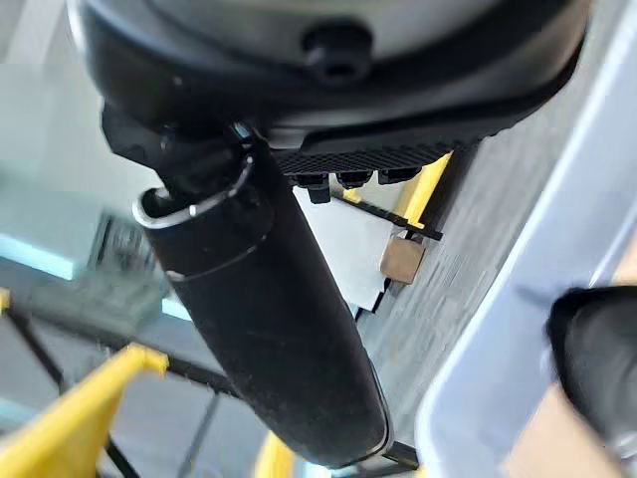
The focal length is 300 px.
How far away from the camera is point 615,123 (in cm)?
27.4

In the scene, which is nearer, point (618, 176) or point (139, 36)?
point (139, 36)

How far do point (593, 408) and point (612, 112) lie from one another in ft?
0.850

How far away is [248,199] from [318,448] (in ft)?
0.239

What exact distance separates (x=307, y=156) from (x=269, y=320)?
0.038 meters

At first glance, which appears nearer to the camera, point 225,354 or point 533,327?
point 225,354

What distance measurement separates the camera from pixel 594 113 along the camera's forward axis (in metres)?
0.278

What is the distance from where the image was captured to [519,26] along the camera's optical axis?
4.4 centimetres

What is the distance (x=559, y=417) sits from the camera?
265 millimetres

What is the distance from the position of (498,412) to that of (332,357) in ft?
1.052

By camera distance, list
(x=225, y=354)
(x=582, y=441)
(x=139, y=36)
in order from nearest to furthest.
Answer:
(x=139, y=36) → (x=225, y=354) → (x=582, y=441)

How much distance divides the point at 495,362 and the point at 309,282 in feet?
1.013

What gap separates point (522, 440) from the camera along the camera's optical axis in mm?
291

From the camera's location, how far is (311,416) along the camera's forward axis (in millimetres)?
80

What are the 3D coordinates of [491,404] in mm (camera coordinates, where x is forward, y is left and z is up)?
(303, -173, -158)

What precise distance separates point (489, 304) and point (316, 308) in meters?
0.278

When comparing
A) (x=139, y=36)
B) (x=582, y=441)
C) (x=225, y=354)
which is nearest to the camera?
(x=139, y=36)

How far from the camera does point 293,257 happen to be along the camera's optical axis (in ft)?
0.216

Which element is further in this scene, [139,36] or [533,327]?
[533,327]

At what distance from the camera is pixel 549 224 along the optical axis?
0.289 metres

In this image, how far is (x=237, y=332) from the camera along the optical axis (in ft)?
0.223

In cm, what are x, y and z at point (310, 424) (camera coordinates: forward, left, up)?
(8.1, 0.2, -4.8)

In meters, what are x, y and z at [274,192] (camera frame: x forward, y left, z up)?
(0.062, 0.009, 0.011)
